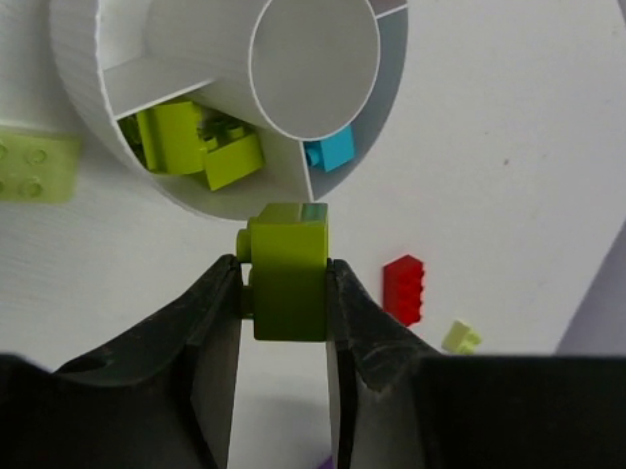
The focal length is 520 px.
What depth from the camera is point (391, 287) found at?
46.2cm

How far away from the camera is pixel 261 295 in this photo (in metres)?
0.146

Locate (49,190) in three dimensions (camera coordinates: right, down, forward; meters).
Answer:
(-0.126, -0.021, 0.245)

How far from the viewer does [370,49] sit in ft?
0.684

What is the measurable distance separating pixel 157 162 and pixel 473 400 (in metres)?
0.213

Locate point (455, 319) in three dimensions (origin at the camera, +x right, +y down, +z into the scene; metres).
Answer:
(0.155, 0.092, 0.575)

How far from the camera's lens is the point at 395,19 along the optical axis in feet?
0.791

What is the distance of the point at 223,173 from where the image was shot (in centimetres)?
25.4

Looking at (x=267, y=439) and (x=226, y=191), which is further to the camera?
(x=267, y=439)

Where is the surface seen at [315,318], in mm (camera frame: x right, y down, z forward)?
(1, 23, 146)

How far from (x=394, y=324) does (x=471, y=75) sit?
39.3 cm

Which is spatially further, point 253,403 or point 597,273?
point 597,273

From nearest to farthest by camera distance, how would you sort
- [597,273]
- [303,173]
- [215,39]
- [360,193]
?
[215,39] → [303,173] → [360,193] → [597,273]

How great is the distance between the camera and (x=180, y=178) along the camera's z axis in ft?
0.807

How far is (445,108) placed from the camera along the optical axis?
0.434 metres

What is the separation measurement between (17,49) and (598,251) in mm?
785

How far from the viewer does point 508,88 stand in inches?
18.84

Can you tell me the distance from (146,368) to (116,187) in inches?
9.16

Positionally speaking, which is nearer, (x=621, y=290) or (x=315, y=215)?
(x=315, y=215)

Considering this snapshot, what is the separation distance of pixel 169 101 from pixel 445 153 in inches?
11.77

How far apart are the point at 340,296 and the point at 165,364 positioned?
0.150 feet

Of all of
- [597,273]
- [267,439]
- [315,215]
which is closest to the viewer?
[315,215]

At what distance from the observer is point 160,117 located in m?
0.212
